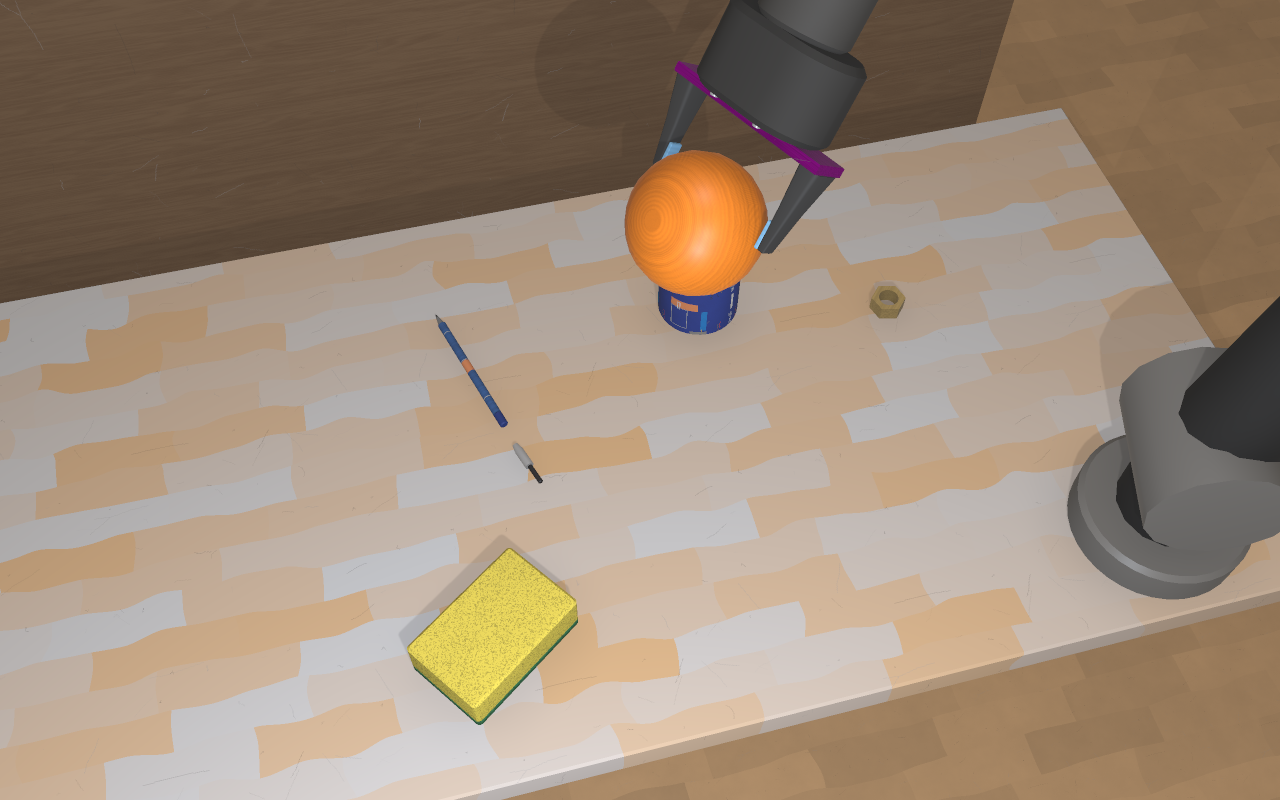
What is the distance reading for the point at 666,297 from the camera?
103.6cm

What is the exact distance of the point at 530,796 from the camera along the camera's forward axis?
58.68 inches

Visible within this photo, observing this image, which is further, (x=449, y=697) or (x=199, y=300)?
(x=199, y=300)

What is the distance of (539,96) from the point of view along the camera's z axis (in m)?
1.235

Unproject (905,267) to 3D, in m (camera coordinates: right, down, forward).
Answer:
(0.237, -0.118, 1.106)

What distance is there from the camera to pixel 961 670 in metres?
0.896

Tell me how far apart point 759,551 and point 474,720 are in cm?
24.7

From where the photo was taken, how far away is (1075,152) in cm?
118.9

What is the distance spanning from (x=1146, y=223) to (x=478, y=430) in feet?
4.675

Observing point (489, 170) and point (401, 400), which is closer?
point (401, 400)

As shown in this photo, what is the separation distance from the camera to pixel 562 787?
1497 mm

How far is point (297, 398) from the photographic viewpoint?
3.355 ft

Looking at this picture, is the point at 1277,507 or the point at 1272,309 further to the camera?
the point at 1277,507

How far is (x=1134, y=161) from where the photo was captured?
209.4 centimetres

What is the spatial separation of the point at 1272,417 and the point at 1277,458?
49 millimetres

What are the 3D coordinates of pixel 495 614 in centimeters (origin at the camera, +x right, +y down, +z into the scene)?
(-10.2, 15.2, 87.7)

